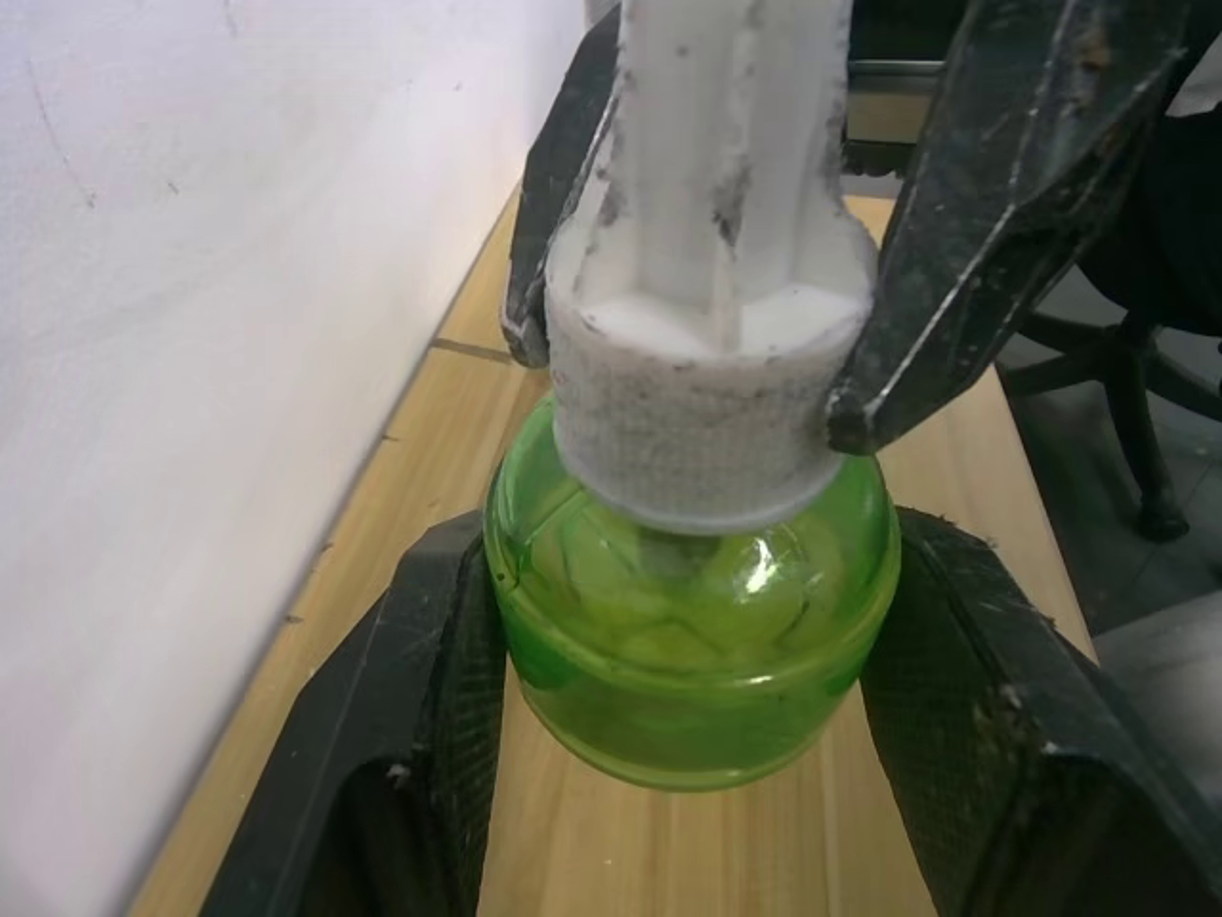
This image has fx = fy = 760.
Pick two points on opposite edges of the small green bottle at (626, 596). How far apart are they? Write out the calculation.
Real size ~ 3.7 cm
Edges: (492, 571), (871, 644)
Size in the image = sqrt((871 - 492)**2 + (644 - 571)**2) = 386 px
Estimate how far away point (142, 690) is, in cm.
22.5
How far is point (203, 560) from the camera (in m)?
0.246
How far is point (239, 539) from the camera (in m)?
0.263
